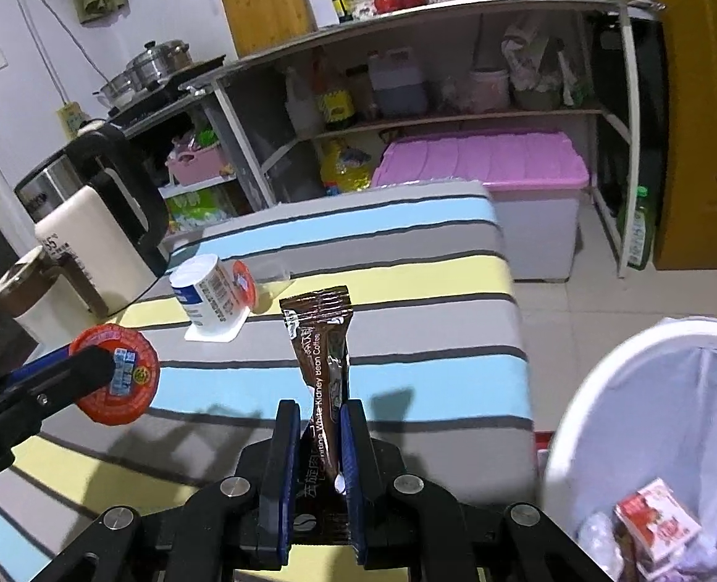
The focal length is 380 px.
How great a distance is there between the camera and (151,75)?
959 millimetres

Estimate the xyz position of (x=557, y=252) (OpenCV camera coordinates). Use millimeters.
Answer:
(507, -105, 866)

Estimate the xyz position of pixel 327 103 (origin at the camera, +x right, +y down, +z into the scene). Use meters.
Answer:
(-0.083, -0.590, 1.092)

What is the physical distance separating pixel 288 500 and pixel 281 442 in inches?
0.82

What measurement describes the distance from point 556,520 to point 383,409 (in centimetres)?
12.3

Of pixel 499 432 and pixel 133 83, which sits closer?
pixel 499 432

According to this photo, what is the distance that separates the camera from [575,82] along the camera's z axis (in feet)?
2.70

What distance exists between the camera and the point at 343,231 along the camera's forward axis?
1.275 ft

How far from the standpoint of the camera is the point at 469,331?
24.9 cm

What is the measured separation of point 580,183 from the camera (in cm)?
70.8

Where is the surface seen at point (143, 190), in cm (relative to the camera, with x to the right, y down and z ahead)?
(-23.8, -11.8, 36.8)

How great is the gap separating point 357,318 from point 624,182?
1.02 meters

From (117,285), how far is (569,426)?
48.1 cm

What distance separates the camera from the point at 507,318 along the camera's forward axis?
0.822 ft

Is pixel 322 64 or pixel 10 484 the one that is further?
pixel 322 64

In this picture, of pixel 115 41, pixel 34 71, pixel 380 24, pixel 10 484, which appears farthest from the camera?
pixel 115 41

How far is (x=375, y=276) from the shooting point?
0.32m

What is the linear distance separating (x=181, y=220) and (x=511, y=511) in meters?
1.41

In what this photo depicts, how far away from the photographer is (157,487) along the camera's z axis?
0.687 ft

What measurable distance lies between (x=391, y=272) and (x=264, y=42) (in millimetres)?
1163

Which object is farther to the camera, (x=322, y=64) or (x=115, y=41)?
(x=115, y=41)

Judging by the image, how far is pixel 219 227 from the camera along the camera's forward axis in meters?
0.48

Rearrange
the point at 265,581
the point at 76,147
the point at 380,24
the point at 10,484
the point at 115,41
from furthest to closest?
the point at 115,41
the point at 380,24
the point at 76,147
the point at 10,484
the point at 265,581
